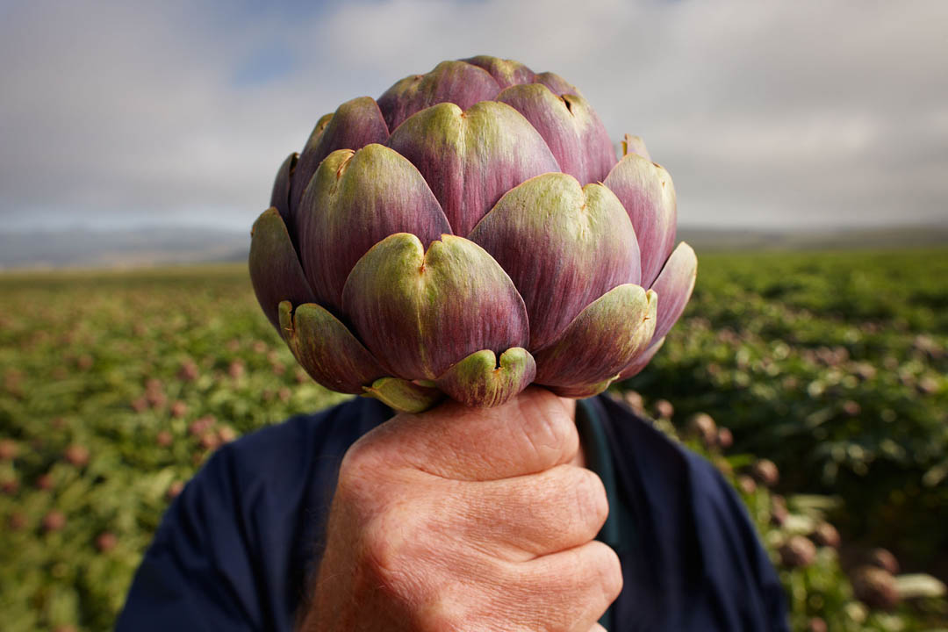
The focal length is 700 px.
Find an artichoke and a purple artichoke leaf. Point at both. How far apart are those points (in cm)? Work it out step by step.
Artichoke: at (470, 242), depth ≈ 19.9 cm
Purple artichoke leaf: at (431, 305), depth ≈ 19.6 cm
Offset across the image ≈ 2.1 cm
Depth offset = 19.9 − 19.6 = 0.3 cm
Total distance = √(offset across the image² + depth offset²) = √(2.1² + 0.3²) = 2.1 cm
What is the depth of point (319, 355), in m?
0.21
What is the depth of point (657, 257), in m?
0.23
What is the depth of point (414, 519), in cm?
24.5
